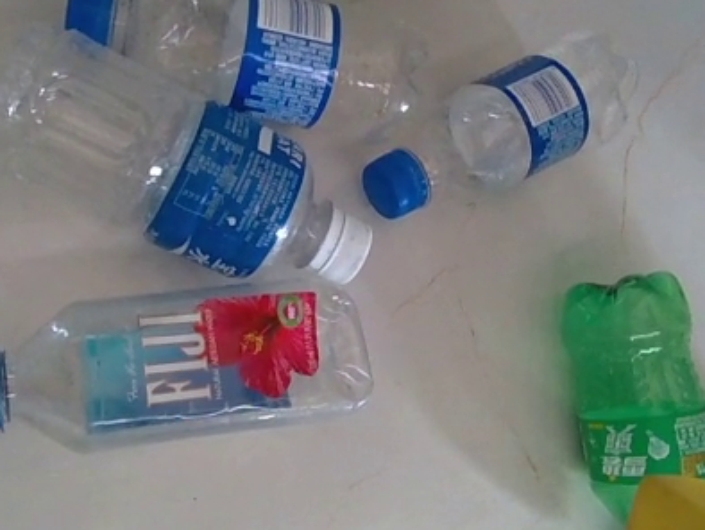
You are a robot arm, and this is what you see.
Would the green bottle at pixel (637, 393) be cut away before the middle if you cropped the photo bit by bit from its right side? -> yes
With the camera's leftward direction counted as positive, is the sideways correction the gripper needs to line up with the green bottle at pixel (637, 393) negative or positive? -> negative
